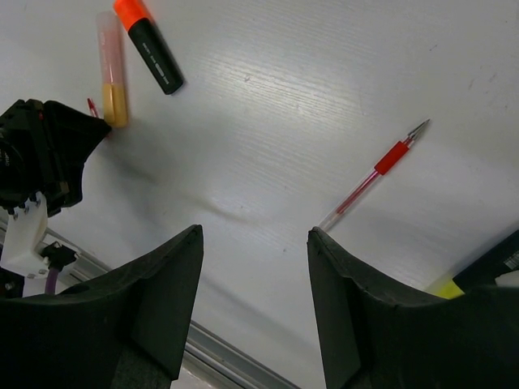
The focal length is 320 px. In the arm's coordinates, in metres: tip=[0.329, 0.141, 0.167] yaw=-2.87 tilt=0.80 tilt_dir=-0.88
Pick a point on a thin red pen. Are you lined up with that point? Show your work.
Thin red pen: pixel (395, 154)
Spot straight below the gripper: (325, 190)
Gap right in the picture ≈ 0.057 m
Gap up in the picture ≈ 0.033 m
Picture right, in the arm's axes = (cos(yaw), sin(yaw)) = (cos(-2.87), sin(-2.87)) = (-0.963, -0.268)
Picture up, in the arm's axes = (-sin(yaw), cos(yaw)) = (0.268, -0.963)
Move = gap right × picture right + gap up × picture up = 0.057 × (-0.963, -0.268) + 0.033 × (0.268, -0.963) = (-0.046, -0.047) m
New position = tip + move = (0.329, 0.141) + (-0.046, -0.047) = (0.283, 0.094) m
Length of the move = √((-0.046)² + (-0.047)²) = 0.066 m
Lined up (within 0.02 m)? 0.066 ≥ 0.02, so no
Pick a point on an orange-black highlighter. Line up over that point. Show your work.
Orange-black highlighter: pixel (132, 12)
Spot straight below the gripper: (325, 190)
Gap right in the picture ≈ -0.191 m
Gap up in the picture ≈ 0.168 m
Picture right, in the arm's axes = (cos(yaw), sin(yaw)) = (cos(-2.87), sin(-2.87)) = (-0.963, -0.268)
Picture up, in the arm's axes = (-sin(yaw), cos(yaw)) = (0.268, -0.963)
Move = gap right × picture right + gap up × picture up = -0.191 × (-0.963, -0.268) + 0.168 × (0.268, -0.963) = (0.229, -0.111) m
New position = tip + move = (0.329, 0.141) + (0.229, -0.111) = (0.558, 0.030) m
Length of the move = √(0.229² + (-0.111)²) = 0.254 m
Already lined up (within 0.02 m)? 0.254 ≥ 0.02, so no
